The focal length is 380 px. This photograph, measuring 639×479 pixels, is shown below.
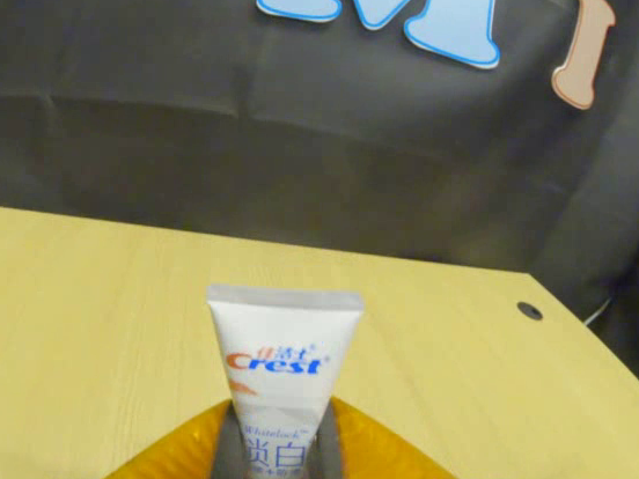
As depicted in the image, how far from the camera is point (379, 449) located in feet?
0.332

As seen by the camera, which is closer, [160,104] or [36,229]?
[36,229]

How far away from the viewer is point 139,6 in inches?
15.06

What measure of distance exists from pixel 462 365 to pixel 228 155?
0.456 metres

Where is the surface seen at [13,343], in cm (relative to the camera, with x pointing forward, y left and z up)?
(22.5, 26.4, -10.3)

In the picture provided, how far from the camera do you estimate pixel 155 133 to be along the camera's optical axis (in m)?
0.487

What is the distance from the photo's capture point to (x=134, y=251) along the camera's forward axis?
0.415m

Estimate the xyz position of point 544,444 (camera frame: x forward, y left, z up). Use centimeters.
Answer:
(28.3, -25.4, -24.9)

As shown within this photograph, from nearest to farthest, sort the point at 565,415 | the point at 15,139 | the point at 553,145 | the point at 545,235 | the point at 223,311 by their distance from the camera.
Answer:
1. the point at 223,311
2. the point at 565,415
3. the point at 15,139
4. the point at 553,145
5. the point at 545,235

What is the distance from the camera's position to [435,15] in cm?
45.6

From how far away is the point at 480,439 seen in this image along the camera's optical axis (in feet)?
0.937

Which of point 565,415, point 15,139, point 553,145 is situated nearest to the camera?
point 565,415

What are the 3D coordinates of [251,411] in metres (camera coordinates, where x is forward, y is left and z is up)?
(0.103, 0.020, -0.062)

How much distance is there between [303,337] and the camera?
0.311 ft

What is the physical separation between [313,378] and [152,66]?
528 mm

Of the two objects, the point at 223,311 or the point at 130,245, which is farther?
the point at 130,245

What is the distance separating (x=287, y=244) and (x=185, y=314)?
236mm

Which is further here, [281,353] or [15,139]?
[15,139]

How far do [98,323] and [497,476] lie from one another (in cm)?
41.0

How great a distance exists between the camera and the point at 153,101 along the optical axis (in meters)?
0.462

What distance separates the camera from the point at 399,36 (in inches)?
18.47

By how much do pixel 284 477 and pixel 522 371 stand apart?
1.365 ft

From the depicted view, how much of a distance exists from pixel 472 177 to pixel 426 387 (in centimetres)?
42.8
